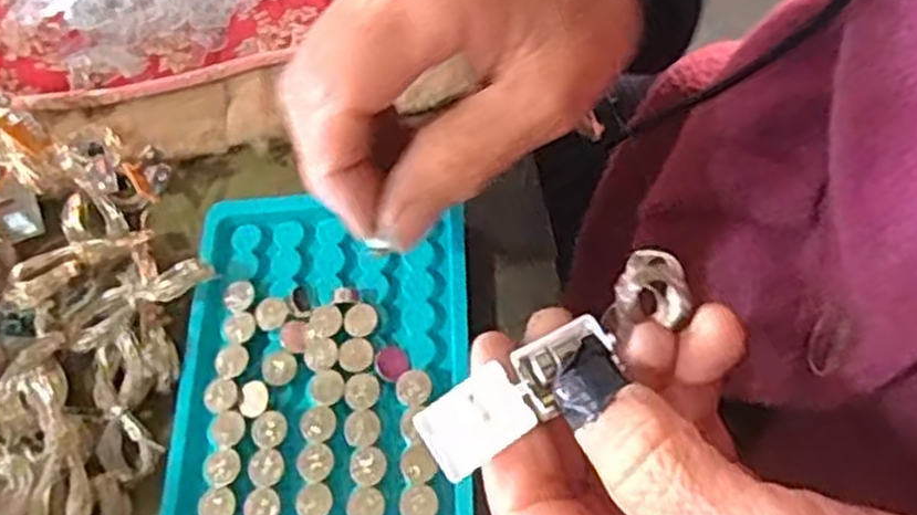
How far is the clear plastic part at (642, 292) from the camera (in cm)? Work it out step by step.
Endpoints: (632, 253), (632, 336)
Physical span ≈ 2.7 cm
Apparent span = 336 - 253 = 83 px
Focal length ≈ 860 px
Depth = focal length * physical span / apparent span = 860 * 2.7 / 83 = 28.0 cm
